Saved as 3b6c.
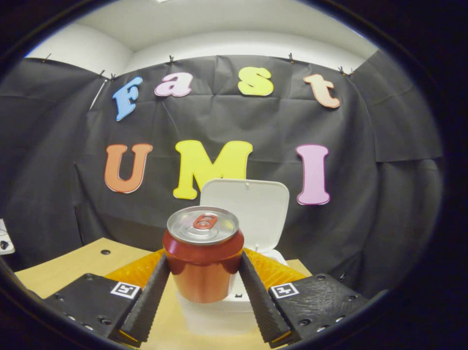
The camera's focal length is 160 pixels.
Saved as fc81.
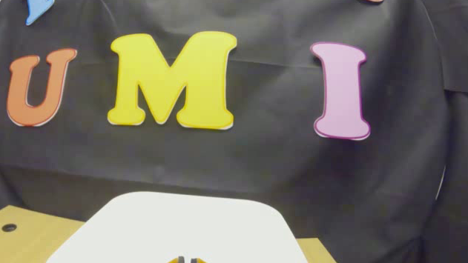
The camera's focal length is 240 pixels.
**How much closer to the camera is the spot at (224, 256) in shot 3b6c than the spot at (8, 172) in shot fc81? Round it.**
46 centimetres

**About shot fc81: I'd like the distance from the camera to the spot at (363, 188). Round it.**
63 centimetres

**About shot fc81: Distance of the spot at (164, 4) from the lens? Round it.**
60 centimetres

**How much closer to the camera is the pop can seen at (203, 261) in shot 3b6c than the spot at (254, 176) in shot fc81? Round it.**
53 centimetres

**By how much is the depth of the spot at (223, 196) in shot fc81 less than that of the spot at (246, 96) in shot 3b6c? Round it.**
10 centimetres

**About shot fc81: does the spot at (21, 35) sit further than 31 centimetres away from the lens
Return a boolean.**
true

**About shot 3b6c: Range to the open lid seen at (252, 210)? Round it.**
34 centimetres

